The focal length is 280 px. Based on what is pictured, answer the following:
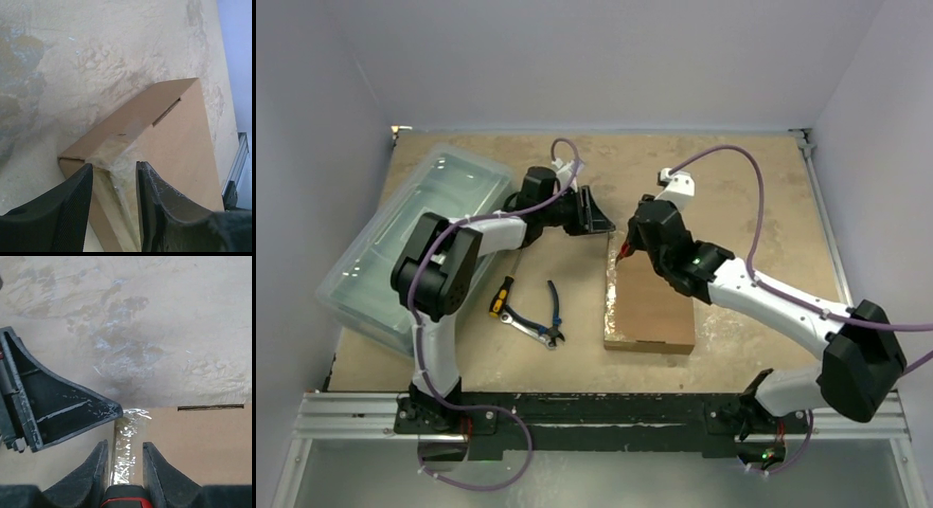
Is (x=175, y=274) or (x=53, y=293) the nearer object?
(x=175, y=274)

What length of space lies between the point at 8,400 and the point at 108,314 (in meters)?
0.225

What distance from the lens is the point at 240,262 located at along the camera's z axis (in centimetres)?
36.1

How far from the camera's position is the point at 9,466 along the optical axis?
372mm

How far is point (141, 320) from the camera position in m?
0.380

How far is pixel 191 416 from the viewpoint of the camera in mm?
254

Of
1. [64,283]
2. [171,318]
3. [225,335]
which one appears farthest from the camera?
[64,283]

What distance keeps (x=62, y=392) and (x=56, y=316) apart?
231 millimetres

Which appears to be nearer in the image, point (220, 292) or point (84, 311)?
point (220, 292)

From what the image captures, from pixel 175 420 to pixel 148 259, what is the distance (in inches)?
10.38

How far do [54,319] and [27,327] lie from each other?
2.01 inches

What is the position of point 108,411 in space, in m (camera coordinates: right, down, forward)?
(-0.016, 0.027, 0.252)

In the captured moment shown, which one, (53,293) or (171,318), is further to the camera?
(53,293)

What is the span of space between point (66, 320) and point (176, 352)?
0.178m

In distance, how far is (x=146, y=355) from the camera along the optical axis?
0.360 meters

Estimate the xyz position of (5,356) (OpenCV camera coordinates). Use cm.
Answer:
(-9.3, -1.9, 21.5)

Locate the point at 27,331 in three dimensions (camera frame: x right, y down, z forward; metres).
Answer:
(-0.156, -0.080, 0.443)

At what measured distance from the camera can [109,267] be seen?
431 mm

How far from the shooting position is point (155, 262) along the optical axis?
0.406 meters

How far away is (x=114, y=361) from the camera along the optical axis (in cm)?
37.3

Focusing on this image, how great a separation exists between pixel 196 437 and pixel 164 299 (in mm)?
209

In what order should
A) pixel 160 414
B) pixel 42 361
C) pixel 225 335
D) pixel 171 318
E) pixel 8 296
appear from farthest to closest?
pixel 8 296 → pixel 42 361 → pixel 171 318 → pixel 225 335 → pixel 160 414

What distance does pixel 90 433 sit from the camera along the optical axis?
1.150ft
